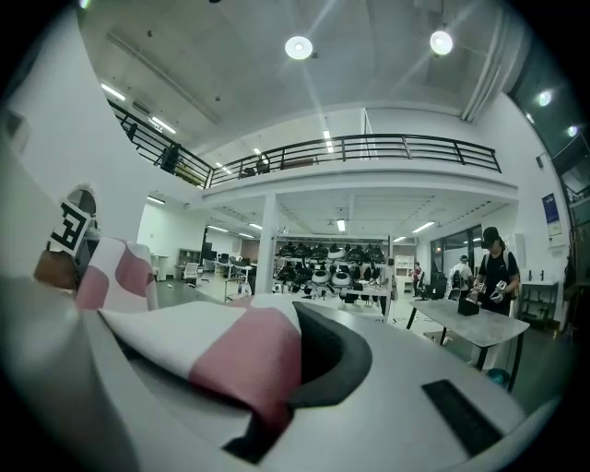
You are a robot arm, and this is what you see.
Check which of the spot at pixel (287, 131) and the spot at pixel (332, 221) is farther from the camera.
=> the spot at pixel (287, 131)
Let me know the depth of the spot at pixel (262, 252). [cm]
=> about 249 centimeters
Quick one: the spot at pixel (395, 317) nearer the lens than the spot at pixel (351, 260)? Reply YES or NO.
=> NO
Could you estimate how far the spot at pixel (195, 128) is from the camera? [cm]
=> about 438 centimeters
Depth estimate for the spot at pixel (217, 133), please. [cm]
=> about 428 centimeters
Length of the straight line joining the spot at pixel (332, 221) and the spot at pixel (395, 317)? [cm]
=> about 332 centimeters
